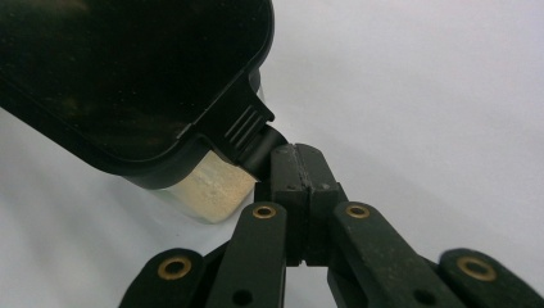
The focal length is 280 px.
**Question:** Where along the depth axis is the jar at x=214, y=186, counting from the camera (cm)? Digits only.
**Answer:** 17.7

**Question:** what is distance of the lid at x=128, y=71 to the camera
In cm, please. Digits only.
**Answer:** 8.4

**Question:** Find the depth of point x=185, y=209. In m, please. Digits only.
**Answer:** 0.174

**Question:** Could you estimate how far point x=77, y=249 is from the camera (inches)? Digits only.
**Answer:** 6.9

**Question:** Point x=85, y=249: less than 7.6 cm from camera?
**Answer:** nope

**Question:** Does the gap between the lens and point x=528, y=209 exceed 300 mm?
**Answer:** nope

